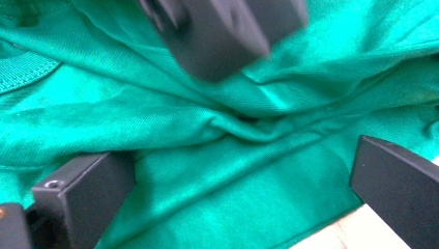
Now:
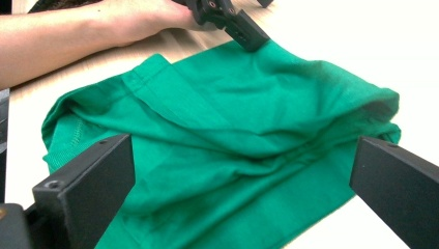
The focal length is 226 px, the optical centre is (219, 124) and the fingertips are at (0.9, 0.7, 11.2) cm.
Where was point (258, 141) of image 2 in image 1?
[254, 90]
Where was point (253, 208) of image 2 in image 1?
[233, 191]
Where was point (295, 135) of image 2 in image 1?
[317, 87]
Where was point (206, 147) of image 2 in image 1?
[172, 93]
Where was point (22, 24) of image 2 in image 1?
out of view
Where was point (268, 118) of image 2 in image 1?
[275, 58]
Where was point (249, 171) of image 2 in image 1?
[234, 132]
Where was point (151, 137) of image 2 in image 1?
[91, 69]
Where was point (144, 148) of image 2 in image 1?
[78, 85]
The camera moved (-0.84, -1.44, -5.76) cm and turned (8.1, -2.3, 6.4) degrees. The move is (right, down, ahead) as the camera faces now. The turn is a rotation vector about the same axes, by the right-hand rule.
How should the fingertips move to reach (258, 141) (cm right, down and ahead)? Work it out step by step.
Match in image 1: (254, 90)
Lens distortion: small
Without the rotation = (254, 90) rotated by (-8.1, 2.3, -6.4) degrees = (261, 118)
Shift in y = 118 - 141 = -23 px
Pixels from centre = 118 - 124 = -6 px
Depth = (focal length * move down - pixels from centre * move ahead) / shift = (226 * (-1.44) - (-6) * (-5.76)) / (-23) = (-325.44 - 34.56) / (-23) = -360 / (-23) = 15.7 cm
Right of the camera = (x - centre x) * depth / focal length = (258 - 219) * 15.7 / 226 = 2.7 cm
Down from the camera = (y - centre y) * depth / focal length = (141 - 124) * 15.7 / 226 = 1.2 cm
Offset = (right, down, depth) - fingertips = (2.7, 1.2, 15.7) - (0.9, 0.7, 11.2) = (1.8, 0.5, 4.5) cm
If I closed now, would that point be between the fingertips? no
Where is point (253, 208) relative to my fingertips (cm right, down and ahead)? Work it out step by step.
Match in image 1: (233, 191)
Lens distortion: small
Without the rotation = (233, 191) rotated by (-8.1, 2.3, -6.4) degrees = (253, 225)
Shift in y = 225 - 208 = 17 px
Pixels from centre = 225 - 124 = 101 px
Depth = (focal length * move down - pixels from centre * move ahead) / shift = (226 * (-1.44) - 101 * (-5.76)) / 17 = (-325.44 - (-581.76)) / 17 = 256.32 / 17 = 15.1 cm
Right of the camera = (x - centre x) * depth / focal length = (253 - 219) * 15.1 / 226 = 2.3 cm
Down from the camera = (y - centre y) * depth / focal length = (208 - 124) * 15.1 / 226 = 5.6 cm
Offset = (right, down, depth) - fingertips = (2.3, 5.6, 15.1) - (0.9, 0.7, 11.2) = (1.4, 4.9, 3.9) cm
If I closed now, would that point be between the fingertips? no
